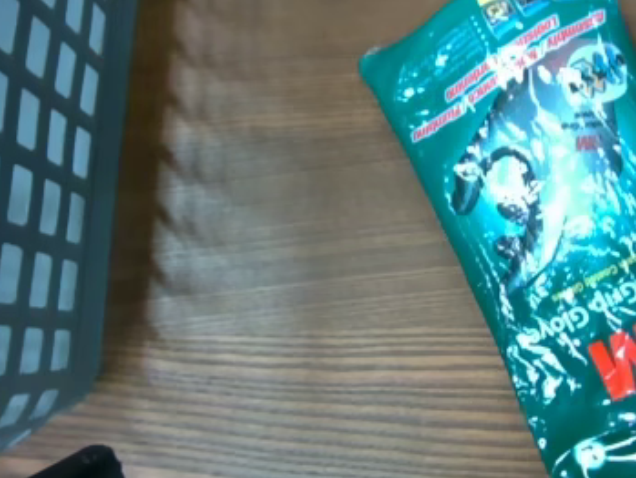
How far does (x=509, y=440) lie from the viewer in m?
0.300

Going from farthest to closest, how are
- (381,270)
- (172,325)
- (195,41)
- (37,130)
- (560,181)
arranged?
(195,41)
(172,325)
(381,270)
(37,130)
(560,181)

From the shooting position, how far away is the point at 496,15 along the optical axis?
0.307 meters

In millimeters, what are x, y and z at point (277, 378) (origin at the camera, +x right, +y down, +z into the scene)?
(-22, 80, 343)

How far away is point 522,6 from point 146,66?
24.2 cm

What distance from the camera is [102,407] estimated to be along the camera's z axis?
0.371 meters

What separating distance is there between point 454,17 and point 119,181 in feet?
0.751

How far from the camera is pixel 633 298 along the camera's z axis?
0.259 m

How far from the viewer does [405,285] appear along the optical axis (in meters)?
0.332

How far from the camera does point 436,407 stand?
0.314m

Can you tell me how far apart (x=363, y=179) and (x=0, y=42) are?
0.603ft

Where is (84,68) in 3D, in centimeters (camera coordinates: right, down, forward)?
(-12.4, -9.2, 34.7)

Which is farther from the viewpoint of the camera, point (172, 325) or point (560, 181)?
point (172, 325)

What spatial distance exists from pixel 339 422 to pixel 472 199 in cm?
14.3

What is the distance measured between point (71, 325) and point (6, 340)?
49 mm

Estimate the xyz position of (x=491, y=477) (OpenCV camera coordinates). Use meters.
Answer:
(0.092, 0.127, 0.299)

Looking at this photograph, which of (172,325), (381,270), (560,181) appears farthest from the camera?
(172,325)

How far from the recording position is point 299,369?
0.341 meters

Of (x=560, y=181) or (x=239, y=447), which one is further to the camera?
(x=239, y=447)

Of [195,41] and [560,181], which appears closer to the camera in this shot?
[560,181]

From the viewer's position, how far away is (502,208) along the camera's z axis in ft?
0.977

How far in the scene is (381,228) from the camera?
0.343 m

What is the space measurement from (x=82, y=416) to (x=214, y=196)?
0.153 meters
